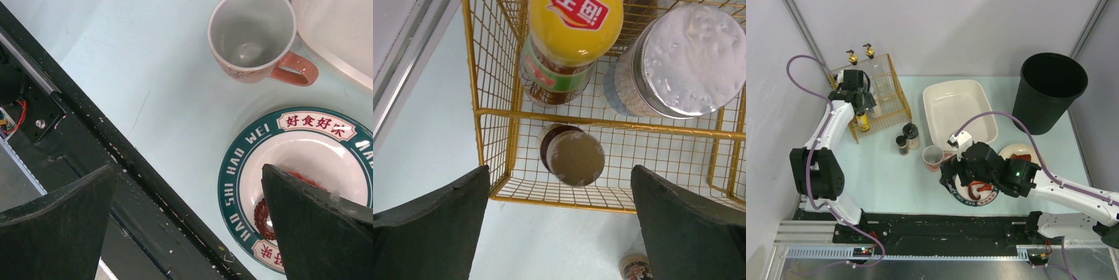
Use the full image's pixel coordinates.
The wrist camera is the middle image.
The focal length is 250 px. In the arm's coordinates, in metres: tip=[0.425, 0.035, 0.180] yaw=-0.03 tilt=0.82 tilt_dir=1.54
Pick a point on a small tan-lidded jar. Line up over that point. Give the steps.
Small tan-lidded jar: pixel (574, 157)
Spot straight below the gripper: (560, 172)
Error right in the picture ≈ 0.008 m
Error up in the picture ≈ 0.011 m
Picture right, in the arm's axes = (cos(yaw), sin(yaw)) = (cos(-0.03), sin(-0.03)) = (1.000, -0.030)
Picture up, in the arm's axes = (-sin(yaw), cos(yaw)) = (0.030, 1.000)
Move = error right × picture right + error up × picture up = 0.008 × (1.000, -0.030) + 0.011 × (0.030, 1.000) = (0.008, 0.011) m
Goal = tip + move = (0.425, 0.035) + (0.008, 0.011) = (0.433, 0.046) m
Length of the move = √(0.008² + 0.011²) = 0.014 m
Already lined up (within 0.02 m)? 0.014 < 0.02, so yes
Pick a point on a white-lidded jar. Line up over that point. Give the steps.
White-lidded jar: pixel (696, 58)
Spot straight below the gripper: (560, 172)
Error right in the picture ≈ 0.069 m
Error up in the picture ≈ 0.061 m
Picture right, in the arm's axes = (cos(yaw), sin(yaw)) = (cos(-0.03), sin(-0.03)) = (1.000, -0.030)
Picture up, in the arm's axes = (-sin(yaw), cos(yaw)) = (0.030, 1.000)
Move = error right × picture right + error up × picture up = 0.069 × (1.000, -0.030) + 0.061 × (0.030, 1.000) = (0.071, 0.059) m
Goal = tip + move = (0.425, 0.035) + (0.071, 0.059) = (0.496, 0.094) m
Length of the move = √(0.071² + 0.059²) = 0.092 m
Already lined up (within 0.02 m)? 0.092 ≥ 0.02, so no
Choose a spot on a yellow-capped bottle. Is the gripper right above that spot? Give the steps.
Yellow-capped bottle: pixel (574, 23)
Spot straight below the gripper: (560, 172)
Error right in the picture ≈ 0.006 m
Error up in the picture ≈ 0.061 m
Picture right, in the arm's axes = (cos(yaw), sin(yaw)) = (cos(-0.03), sin(-0.03)) = (1.000, -0.030)
Picture up, in the arm's axes = (-sin(yaw), cos(yaw)) = (0.030, 1.000)
Move = error right × picture right + error up × picture up = 0.006 × (1.000, -0.030) + 0.061 × (0.030, 1.000) = (0.008, 0.061) m
Goal = tip + move = (0.425, 0.035) + (0.008, 0.061) = (0.433, 0.096) m
Length of the move = √(0.008² + 0.061²) = 0.062 m
Lined up (within 0.02 m)? 0.062 ≥ 0.02, so no
